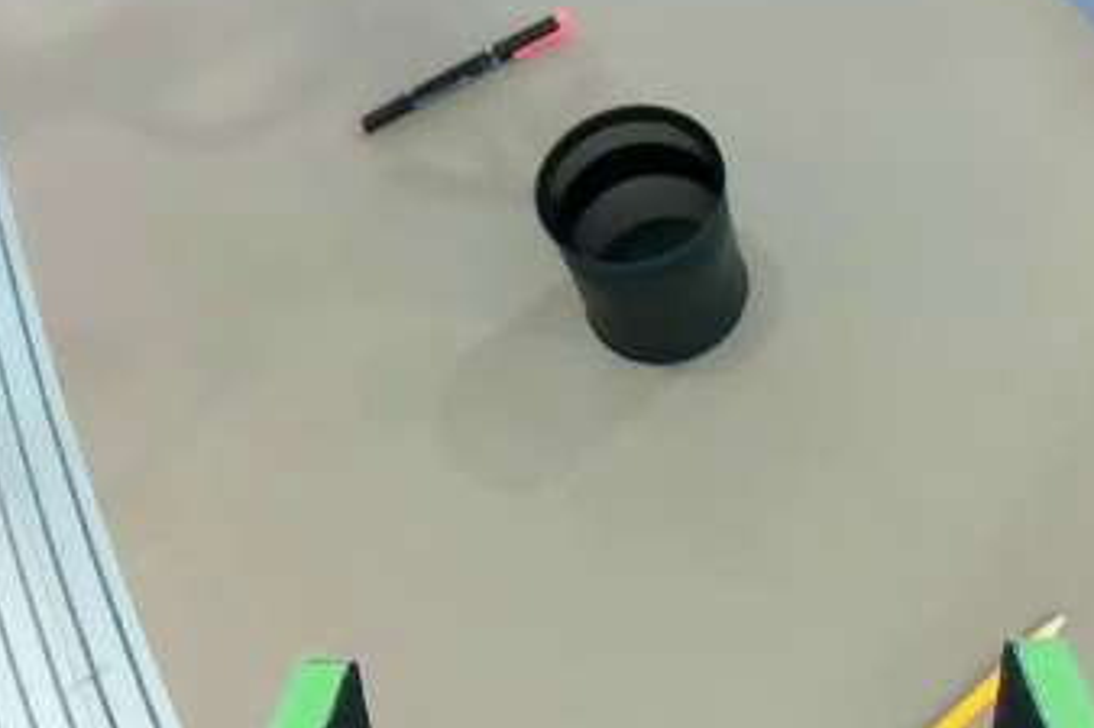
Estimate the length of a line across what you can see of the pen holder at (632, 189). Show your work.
Physical size ≈ 12.1 cm
Opposite edges: (596, 114), (706, 349)
Size in the image = √((706 - 596)² + (349 - 114)²) = 259 px
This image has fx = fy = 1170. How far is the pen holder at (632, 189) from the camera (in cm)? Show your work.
Depth = focal length × physical size / size in the image = 1170 × 12.1 / 259 = 54.7 cm
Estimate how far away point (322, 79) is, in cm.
68.1
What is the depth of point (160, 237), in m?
0.649
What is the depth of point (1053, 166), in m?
0.577
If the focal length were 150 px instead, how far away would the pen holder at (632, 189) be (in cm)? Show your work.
Depth = focal length × physical size / size in the image = 150 × 12.1 / 259 = 7.0 cm
